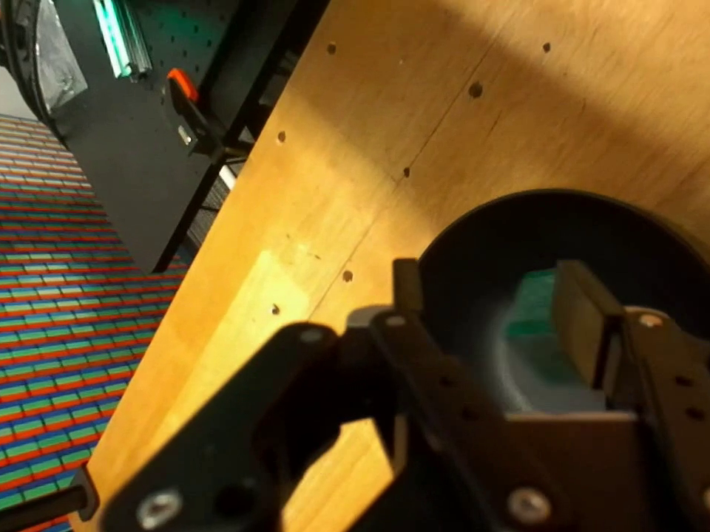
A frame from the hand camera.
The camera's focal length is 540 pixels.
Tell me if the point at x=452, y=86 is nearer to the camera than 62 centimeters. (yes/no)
Yes
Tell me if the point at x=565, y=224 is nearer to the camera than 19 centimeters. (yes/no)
No
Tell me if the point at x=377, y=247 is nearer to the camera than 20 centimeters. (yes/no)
No
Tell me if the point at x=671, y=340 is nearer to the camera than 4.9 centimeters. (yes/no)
No
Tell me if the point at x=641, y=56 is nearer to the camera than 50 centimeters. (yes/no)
Yes
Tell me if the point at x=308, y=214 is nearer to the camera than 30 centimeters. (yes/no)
No
